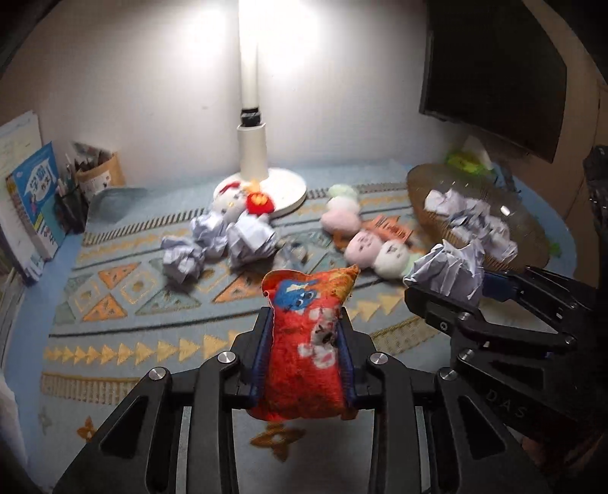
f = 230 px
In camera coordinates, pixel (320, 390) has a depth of 8.1 cm.
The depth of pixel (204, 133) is 36.3 cm.
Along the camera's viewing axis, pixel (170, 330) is 20.2 cm out.
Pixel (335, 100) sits 38.1 cm from the camera.
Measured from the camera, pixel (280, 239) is 27.6 cm away.
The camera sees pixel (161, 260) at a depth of 27.1 cm.
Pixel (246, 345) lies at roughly 8.6 cm from the camera.
